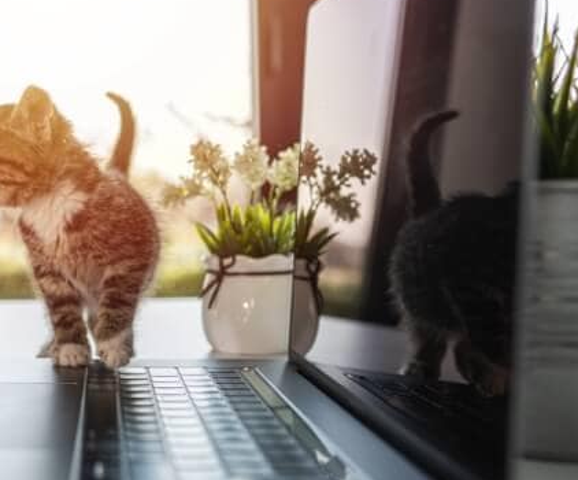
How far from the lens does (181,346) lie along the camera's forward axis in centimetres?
100

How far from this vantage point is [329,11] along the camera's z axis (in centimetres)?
82

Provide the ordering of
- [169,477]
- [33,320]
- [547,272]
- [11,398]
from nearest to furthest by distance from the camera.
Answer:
[169,477] < [547,272] < [11,398] < [33,320]

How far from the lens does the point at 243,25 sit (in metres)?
2.37

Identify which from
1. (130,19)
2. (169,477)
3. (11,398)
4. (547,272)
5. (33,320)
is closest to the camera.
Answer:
(169,477)

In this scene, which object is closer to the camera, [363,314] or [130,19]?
[363,314]

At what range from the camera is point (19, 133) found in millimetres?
792

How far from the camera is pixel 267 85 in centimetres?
233

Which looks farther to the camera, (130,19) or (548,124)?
(130,19)

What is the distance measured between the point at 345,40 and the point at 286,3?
1.64 m

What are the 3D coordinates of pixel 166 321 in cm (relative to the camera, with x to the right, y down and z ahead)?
(-16, 11, 125)

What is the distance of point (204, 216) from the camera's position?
1.03 metres

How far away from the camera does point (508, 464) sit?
1.25ft

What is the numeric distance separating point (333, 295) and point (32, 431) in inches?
10.5

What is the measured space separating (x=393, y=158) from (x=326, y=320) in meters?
0.19

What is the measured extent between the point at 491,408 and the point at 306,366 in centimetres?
33

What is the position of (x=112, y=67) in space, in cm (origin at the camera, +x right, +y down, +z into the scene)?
(-43, -42, 230)

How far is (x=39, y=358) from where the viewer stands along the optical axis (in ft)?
2.75

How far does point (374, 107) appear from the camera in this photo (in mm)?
642

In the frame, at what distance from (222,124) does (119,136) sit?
1.37 metres

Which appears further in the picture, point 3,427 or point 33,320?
point 33,320

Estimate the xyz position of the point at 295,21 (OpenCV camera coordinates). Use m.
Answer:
(0.02, -0.53, 2.33)

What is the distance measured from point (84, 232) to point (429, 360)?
37 centimetres
